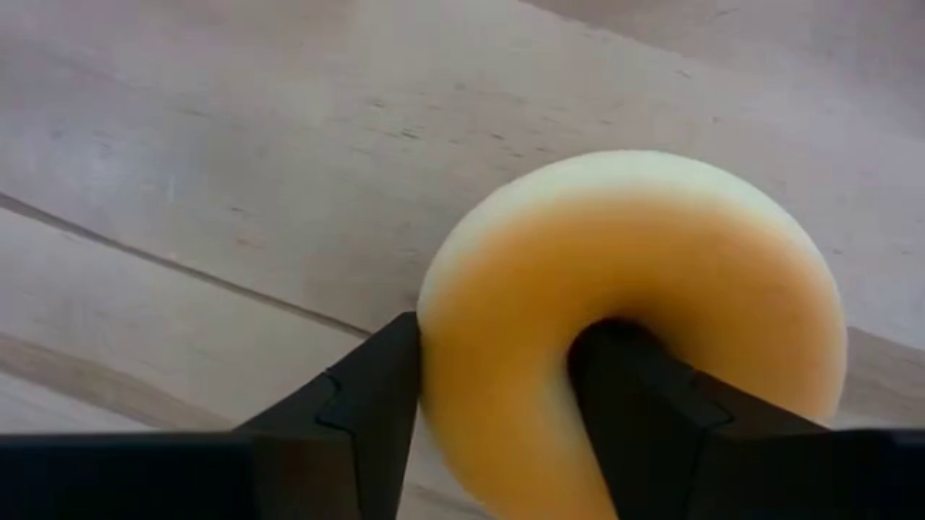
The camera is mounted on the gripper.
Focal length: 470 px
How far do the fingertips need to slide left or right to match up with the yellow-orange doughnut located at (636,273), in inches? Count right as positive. 0.9
